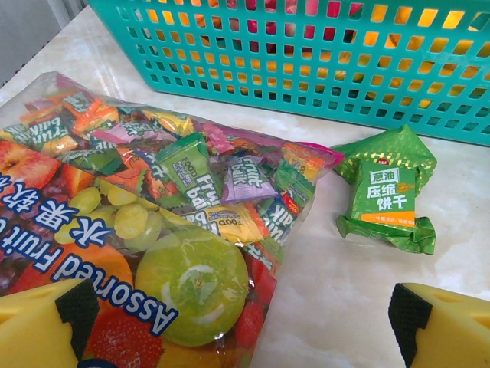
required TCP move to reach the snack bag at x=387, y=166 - right: 0.082m / up: 0.007m / forward: 0.090m
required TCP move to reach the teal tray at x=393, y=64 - right: 0.083m / up: 0.060m / forward: 0.107m
